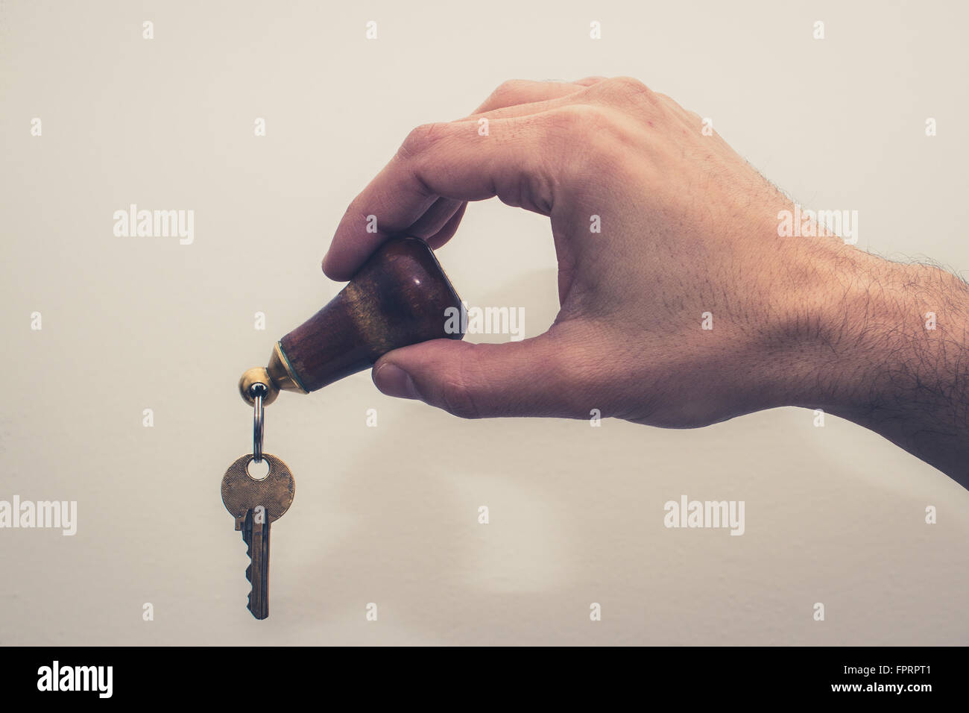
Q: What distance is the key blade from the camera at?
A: 28.4 centimeters
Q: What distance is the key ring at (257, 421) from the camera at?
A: 28.1 centimeters
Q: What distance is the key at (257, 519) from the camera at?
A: 28.4 centimeters
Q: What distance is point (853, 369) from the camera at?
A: 27.1 centimeters
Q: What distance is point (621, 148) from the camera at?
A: 26.5 centimeters
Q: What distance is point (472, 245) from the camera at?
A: 35.2 centimeters
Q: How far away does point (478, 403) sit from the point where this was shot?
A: 26.7 centimeters
